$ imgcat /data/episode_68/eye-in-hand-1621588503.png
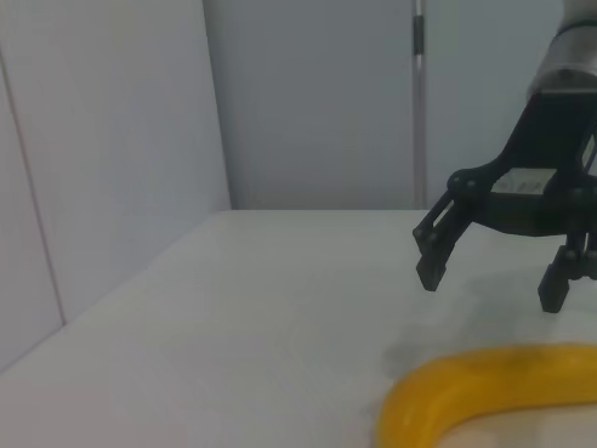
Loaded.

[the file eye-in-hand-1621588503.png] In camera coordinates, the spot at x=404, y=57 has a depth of 0.828 metres.
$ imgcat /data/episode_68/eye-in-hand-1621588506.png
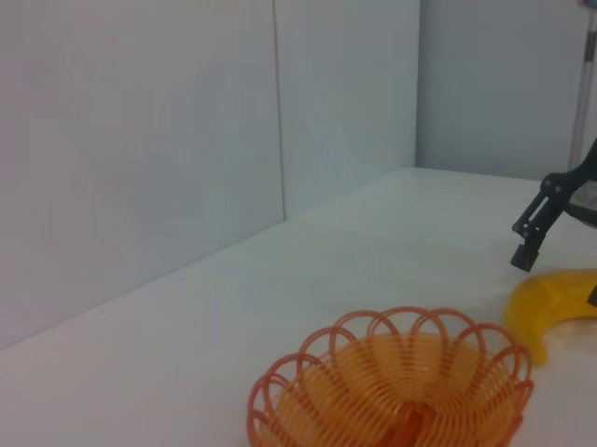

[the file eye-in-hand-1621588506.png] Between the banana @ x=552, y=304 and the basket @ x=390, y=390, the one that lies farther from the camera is the banana.
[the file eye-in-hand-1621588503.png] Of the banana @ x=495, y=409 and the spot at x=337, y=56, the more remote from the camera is the spot at x=337, y=56.
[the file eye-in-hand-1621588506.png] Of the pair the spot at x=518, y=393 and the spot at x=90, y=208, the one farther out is the spot at x=90, y=208.
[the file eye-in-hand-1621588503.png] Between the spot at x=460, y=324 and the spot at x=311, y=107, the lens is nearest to the spot at x=460, y=324.
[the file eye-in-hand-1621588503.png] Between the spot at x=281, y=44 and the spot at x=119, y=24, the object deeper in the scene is the spot at x=281, y=44.
